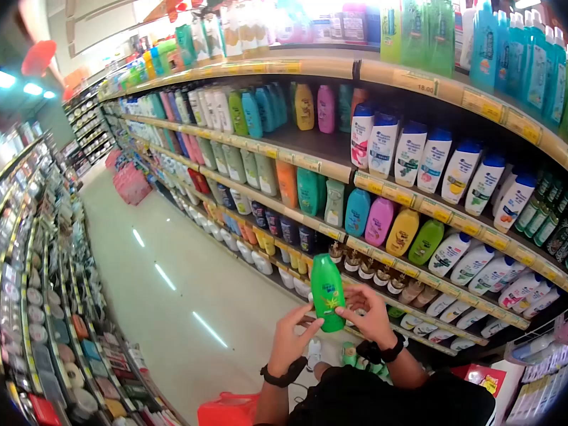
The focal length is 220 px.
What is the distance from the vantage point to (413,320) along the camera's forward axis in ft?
3.025

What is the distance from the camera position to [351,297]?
418mm

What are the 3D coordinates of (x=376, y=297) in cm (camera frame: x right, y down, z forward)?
(17.7, 16.5, 37.3)

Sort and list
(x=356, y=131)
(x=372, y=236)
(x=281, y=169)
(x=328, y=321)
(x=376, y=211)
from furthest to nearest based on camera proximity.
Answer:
(x=281, y=169) → (x=372, y=236) → (x=376, y=211) → (x=356, y=131) → (x=328, y=321)

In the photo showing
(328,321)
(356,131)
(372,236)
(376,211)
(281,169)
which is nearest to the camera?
(328,321)

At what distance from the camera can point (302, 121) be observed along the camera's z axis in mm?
696

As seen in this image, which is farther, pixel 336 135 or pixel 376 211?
pixel 336 135

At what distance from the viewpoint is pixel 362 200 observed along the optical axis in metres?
0.612

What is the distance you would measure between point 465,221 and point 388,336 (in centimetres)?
30.7

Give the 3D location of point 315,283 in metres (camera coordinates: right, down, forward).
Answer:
(0.059, 0.133, 0.394)

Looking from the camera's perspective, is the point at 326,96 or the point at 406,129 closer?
the point at 406,129

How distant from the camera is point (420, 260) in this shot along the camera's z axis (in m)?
0.588

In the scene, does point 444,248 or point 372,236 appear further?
point 372,236

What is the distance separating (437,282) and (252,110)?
825mm

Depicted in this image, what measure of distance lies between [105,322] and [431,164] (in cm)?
235.7

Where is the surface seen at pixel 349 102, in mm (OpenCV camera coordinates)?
(206, -346, 605)

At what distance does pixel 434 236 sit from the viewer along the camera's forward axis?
1.710 feet

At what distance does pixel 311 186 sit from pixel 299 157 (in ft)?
0.453

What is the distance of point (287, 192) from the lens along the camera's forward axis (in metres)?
0.796

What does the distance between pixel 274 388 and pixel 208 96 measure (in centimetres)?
90.0

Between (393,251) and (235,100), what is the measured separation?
2.377ft

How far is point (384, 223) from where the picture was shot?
595 mm

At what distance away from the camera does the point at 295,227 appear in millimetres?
974
